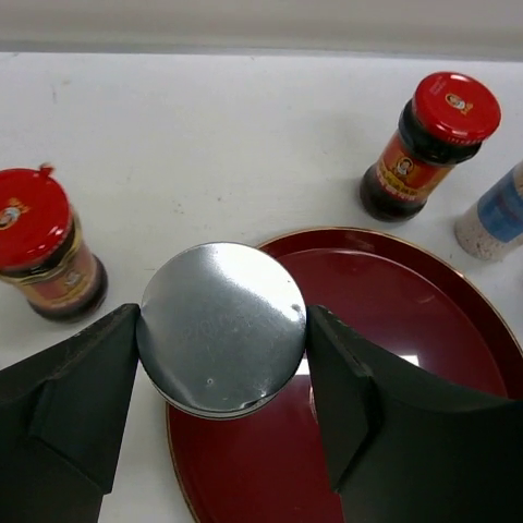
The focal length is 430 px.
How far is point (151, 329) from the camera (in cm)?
13.3
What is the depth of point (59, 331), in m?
0.356
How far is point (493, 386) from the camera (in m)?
0.365
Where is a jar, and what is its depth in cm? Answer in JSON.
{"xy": [451, 114], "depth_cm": 30.8}
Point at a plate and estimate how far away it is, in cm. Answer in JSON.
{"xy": [250, 469], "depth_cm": 32.5}
